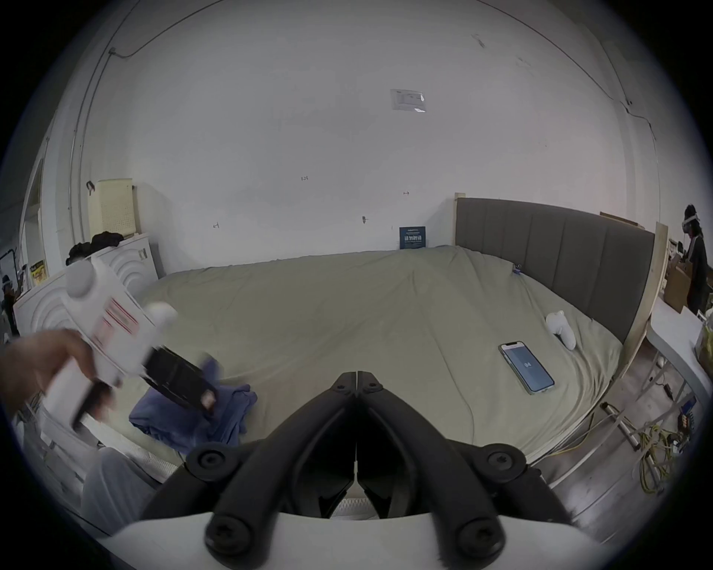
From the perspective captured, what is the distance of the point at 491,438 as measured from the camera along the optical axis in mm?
210

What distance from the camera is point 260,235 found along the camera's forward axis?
1.222 m

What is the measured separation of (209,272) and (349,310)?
0.976 m

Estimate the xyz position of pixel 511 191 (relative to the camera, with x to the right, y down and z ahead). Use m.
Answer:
(1.168, -0.710, 1.210)

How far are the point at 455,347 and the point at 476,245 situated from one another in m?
0.785

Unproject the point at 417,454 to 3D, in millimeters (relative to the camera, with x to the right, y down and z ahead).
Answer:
(18, 50, 48)

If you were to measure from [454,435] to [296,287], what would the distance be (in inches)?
26.62

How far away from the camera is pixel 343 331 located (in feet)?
1.602

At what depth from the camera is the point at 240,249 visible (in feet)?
4.067

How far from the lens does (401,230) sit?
1.283 metres

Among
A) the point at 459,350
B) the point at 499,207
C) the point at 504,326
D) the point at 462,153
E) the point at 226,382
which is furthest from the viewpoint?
the point at 462,153

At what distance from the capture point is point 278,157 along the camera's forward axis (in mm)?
1058

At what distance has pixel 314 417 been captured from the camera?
6.8cm

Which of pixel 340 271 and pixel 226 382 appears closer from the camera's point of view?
pixel 226 382

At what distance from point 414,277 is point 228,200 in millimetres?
1208

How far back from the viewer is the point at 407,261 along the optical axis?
3.080 feet

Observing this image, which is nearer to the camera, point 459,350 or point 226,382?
point 226,382

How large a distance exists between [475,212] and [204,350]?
125.2 centimetres

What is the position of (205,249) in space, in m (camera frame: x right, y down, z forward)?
(-1.055, -0.251, 1.212)

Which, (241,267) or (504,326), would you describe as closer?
(504,326)

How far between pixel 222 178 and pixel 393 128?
3.640 feet

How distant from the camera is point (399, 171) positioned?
1146 millimetres

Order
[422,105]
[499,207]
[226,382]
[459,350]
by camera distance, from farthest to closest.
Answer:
[422,105] → [499,207] → [459,350] → [226,382]
